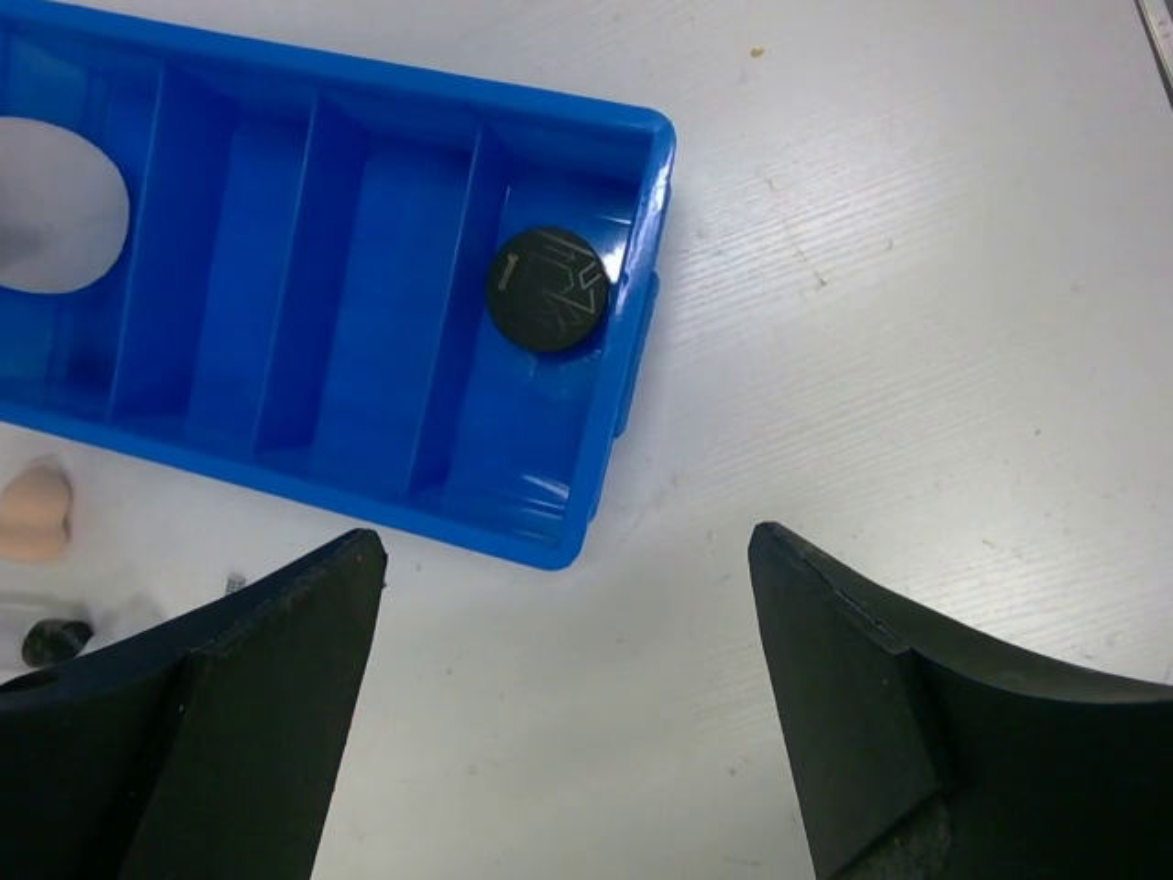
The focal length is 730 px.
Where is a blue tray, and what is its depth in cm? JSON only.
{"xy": [286, 338], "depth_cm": 36.2}
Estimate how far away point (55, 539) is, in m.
0.44
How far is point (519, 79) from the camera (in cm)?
38.5
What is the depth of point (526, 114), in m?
0.31
